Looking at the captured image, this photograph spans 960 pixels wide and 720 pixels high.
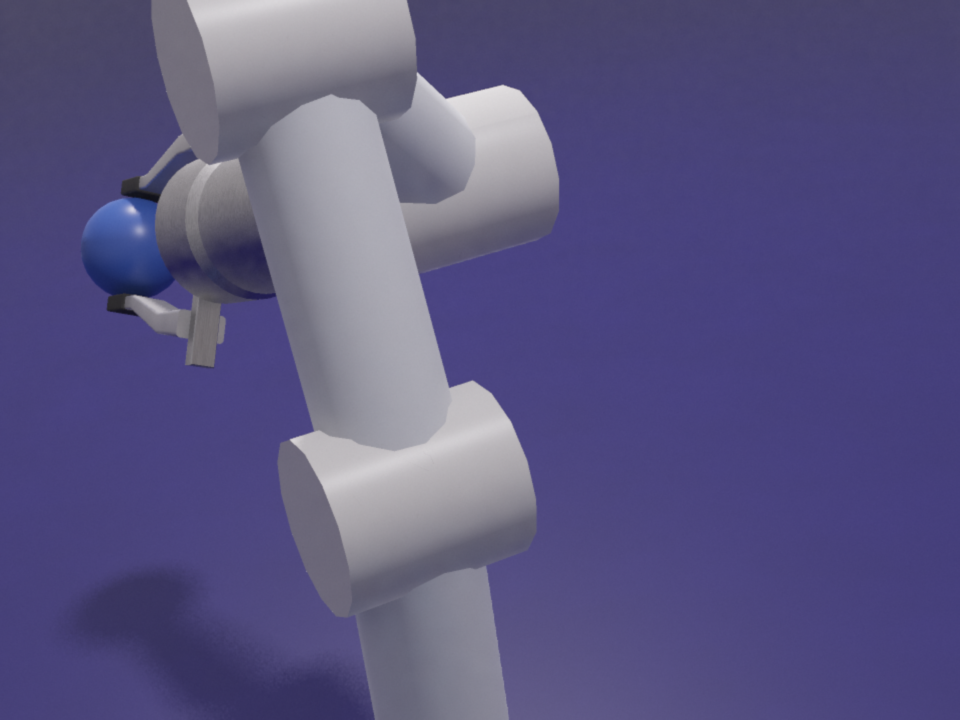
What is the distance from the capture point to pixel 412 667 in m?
0.497

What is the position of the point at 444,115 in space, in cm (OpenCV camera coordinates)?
(-1.2, -8.4, 52.6)

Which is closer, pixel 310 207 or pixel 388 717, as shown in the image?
pixel 310 207

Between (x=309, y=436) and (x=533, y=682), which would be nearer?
(x=309, y=436)

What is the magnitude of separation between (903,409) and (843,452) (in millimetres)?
61

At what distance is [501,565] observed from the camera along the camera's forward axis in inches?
29.92

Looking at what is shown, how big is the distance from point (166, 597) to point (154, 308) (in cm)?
14.9

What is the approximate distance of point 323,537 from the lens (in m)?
0.478

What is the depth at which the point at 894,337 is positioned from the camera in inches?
37.49

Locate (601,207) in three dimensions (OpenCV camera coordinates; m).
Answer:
(0.100, -0.126, 1.274)

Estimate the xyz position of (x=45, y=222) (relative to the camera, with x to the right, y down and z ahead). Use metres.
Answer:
(-0.411, -0.130, 1.459)

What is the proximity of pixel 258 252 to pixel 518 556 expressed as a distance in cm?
22.5

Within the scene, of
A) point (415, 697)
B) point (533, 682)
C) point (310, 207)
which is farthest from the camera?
point (533, 682)

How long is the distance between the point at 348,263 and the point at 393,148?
58 mm

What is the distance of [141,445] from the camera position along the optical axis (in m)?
0.951

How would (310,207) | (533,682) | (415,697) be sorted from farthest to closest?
(533,682)
(415,697)
(310,207)

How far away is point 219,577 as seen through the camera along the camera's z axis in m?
0.786

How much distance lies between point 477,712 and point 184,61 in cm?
22.9

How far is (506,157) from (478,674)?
181 mm

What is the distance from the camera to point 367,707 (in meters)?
0.664

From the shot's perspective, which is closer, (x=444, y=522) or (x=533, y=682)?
(x=444, y=522)

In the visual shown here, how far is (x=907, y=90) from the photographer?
1489 millimetres

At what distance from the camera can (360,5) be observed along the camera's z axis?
1.504 feet
